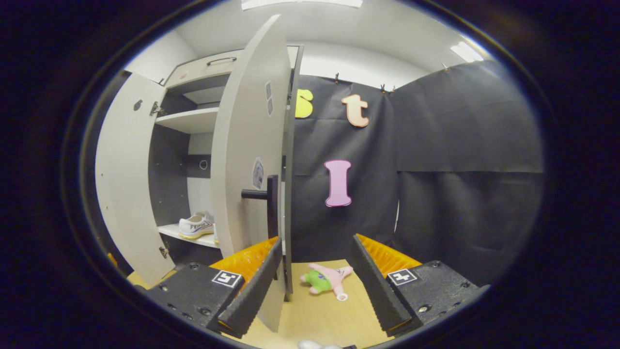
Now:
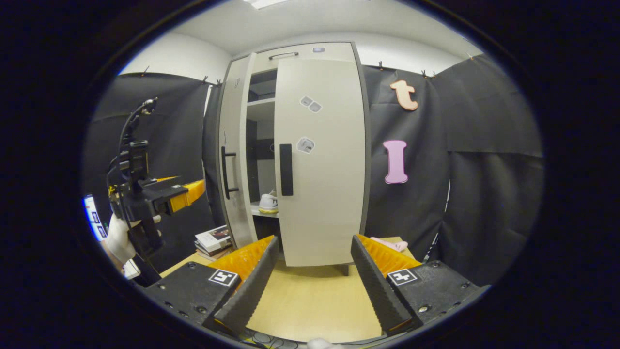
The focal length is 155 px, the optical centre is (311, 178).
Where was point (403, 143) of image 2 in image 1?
[347, 163]
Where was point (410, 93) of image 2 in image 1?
[363, 108]
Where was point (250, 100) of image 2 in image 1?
[182, 109]
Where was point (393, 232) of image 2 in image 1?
[337, 255]
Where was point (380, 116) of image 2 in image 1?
[325, 133]
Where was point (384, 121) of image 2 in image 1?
[328, 139]
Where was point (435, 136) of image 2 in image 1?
[385, 156]
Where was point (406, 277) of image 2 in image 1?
on the gripper
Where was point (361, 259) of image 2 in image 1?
on the gripper
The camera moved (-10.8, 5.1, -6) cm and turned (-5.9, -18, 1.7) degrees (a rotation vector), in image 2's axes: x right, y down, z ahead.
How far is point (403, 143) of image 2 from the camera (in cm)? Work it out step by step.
In image 1: (347, 163)
Lens distortion: too large to triangulate
Depth by eye ≈ 85.0 cm
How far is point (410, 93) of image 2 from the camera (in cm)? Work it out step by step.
In image 1: (363, 108)
Lens distortion: too large to triangulate
Depth by eye ≈ 76.6 cm
